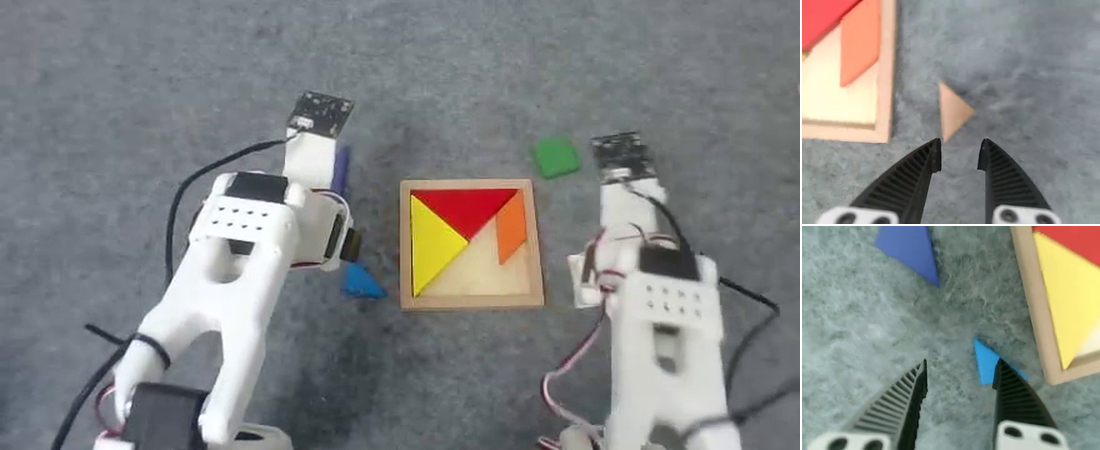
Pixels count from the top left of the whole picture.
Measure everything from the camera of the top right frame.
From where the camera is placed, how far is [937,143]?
125mm

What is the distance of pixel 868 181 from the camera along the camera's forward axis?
6.53 inches

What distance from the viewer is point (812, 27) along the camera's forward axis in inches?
5.67

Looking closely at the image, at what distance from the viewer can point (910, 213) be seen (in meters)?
0.079

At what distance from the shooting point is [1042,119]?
17.3 centimetres

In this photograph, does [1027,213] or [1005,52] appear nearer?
[1027,213]

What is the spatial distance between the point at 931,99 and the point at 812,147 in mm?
97

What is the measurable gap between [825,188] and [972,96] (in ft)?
0.447

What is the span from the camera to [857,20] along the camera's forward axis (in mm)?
146

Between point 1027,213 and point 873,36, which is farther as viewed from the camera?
point 873,36

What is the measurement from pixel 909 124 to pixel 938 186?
0.183 ft

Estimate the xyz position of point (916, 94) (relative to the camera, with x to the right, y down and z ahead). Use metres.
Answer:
(-0.031, -0.013, 0.163)

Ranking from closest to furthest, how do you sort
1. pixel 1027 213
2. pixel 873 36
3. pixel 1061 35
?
pixel 1027 213, pixel 873 36, pixel 1061 35

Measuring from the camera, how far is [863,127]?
156 millimetres

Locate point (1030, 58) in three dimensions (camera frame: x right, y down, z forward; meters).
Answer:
(0.060, -0.043, 0.168)

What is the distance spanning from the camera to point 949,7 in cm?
16.0

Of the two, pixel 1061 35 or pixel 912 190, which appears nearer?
pixel 912 190

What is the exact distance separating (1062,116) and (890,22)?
152mm

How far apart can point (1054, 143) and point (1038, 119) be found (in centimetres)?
2.5

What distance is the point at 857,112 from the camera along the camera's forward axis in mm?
158

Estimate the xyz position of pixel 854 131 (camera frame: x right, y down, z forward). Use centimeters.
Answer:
(-7.2, 1.4, 15.2)

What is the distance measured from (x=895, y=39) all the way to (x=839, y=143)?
0.291 feet

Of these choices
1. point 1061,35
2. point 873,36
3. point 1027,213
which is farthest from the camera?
point 1061,35
